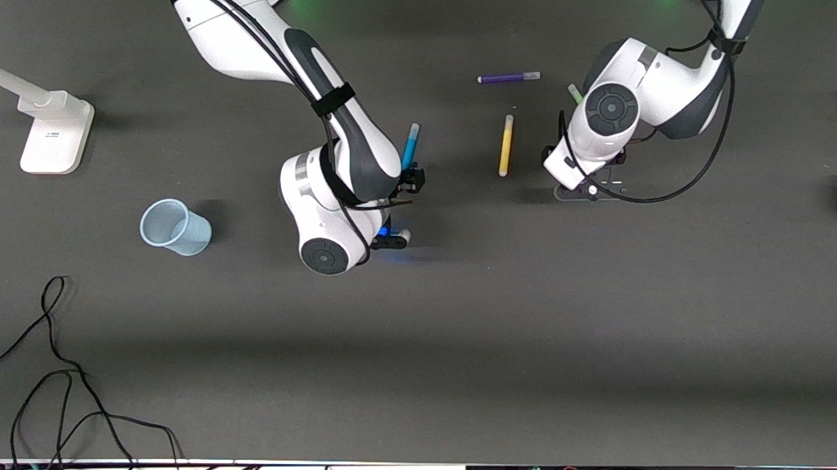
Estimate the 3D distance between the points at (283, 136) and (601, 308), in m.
0.720
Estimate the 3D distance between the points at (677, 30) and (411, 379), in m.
0.898
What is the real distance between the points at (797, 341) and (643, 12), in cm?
71.9
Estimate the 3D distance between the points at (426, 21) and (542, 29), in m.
0.259
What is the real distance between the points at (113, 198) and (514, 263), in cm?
82.2
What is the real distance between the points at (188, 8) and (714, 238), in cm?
94.0
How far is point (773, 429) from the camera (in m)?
0.927
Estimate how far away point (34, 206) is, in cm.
112.7
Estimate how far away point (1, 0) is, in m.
1.320
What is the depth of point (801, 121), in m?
1.115
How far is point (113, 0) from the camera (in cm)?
129.7
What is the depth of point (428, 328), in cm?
100.7
